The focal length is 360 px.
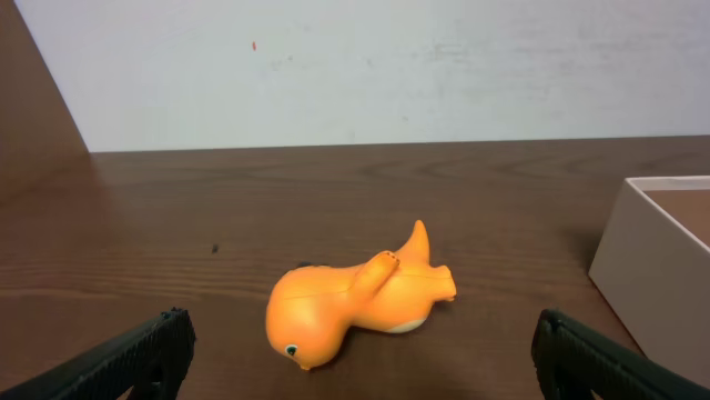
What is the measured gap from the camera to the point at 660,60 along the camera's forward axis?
0.519m

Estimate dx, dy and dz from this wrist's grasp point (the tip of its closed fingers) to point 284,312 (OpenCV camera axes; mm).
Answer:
(-48, 42, 147)

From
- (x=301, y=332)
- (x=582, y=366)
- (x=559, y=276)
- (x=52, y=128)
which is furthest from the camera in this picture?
(x=52, y=128)

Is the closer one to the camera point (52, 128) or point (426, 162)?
point (426, 162)

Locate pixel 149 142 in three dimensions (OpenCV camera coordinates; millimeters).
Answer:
(-372, -103, 638)

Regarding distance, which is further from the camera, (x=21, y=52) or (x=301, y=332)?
(x=21, y=52)

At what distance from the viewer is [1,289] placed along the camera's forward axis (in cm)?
35.9

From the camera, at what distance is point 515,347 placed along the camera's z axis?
273 millimetres

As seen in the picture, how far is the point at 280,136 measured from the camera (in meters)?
0.617

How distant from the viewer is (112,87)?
1.935 feet

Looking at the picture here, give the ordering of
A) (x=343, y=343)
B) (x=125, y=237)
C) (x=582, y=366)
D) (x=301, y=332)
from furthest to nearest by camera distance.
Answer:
(x=125, y=237)
(x=343, y=343)
(x=301, y=332)
(x=582, y=366)

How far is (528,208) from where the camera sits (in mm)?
428

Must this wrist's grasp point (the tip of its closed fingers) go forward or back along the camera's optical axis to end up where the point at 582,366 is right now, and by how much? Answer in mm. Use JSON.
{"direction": "back", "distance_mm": 22}

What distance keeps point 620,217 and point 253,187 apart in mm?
424

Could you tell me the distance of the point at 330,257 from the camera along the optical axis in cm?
37.5

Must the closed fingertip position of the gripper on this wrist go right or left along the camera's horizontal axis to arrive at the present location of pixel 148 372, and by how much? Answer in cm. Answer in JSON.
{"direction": "left", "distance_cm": 4.6}

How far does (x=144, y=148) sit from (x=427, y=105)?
0.504 metres

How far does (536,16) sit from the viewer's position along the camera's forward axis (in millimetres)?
498

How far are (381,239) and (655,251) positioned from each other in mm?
233

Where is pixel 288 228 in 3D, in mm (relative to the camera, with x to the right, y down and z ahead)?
(-81, 32, 422)

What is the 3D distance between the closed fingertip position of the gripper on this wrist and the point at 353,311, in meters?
0.163

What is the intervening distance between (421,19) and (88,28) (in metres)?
0.502

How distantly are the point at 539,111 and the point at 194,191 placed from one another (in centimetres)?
53.7

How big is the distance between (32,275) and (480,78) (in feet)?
2.020

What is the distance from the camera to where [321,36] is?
52.8 centimetres

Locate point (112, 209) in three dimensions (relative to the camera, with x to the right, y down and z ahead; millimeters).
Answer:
(-329, 12, 479)

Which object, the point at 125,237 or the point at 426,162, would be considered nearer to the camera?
the point at 125,237
